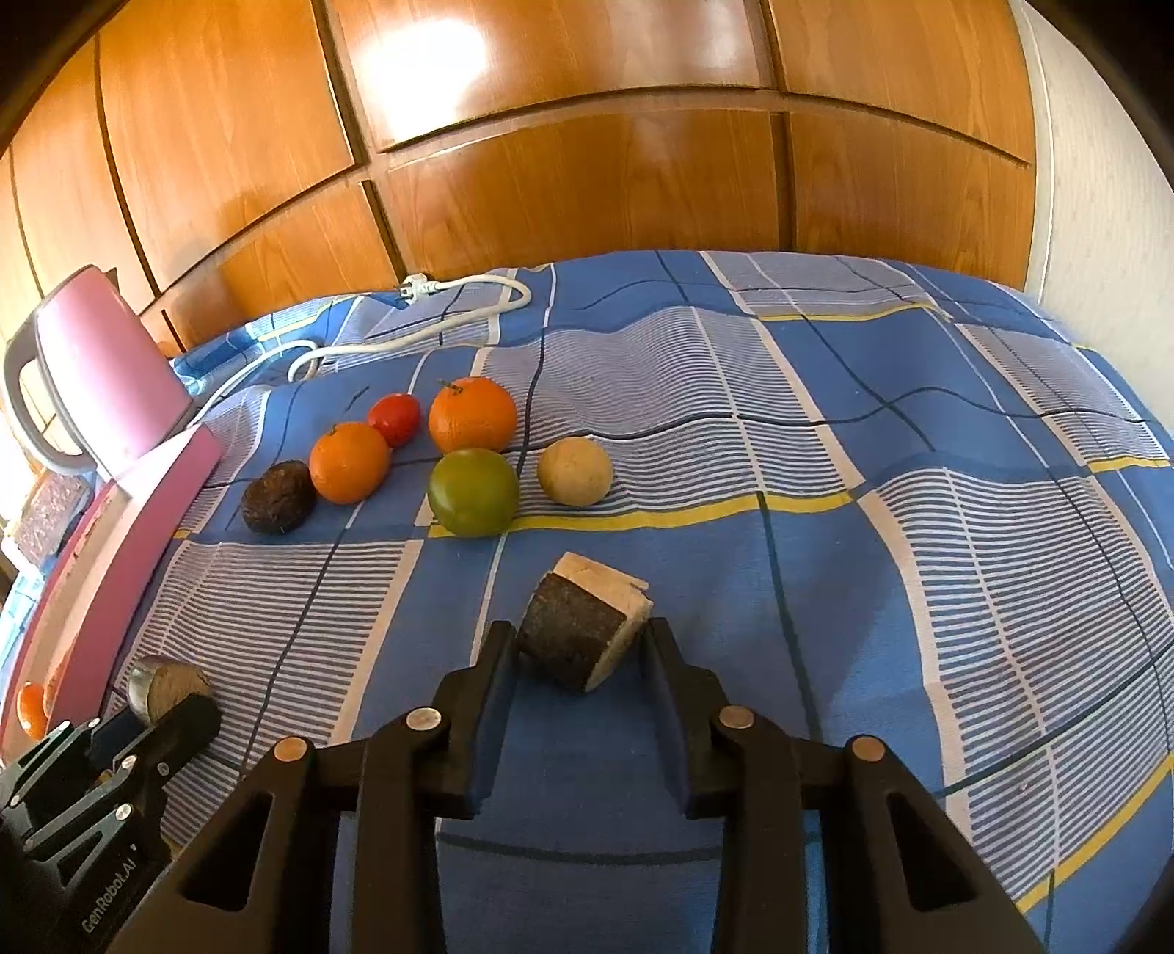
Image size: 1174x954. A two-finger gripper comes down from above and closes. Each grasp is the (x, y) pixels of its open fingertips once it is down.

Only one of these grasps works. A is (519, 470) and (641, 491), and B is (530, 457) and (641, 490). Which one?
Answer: B

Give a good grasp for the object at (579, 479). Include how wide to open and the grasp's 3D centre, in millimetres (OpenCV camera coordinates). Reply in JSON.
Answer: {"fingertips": [[577, 428], [583, 542]], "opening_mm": 61, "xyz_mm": [1, -12, 164]}

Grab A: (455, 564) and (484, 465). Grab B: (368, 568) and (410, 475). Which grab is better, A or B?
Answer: A

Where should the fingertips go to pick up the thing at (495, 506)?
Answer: [[445, 586], [522, 447]]

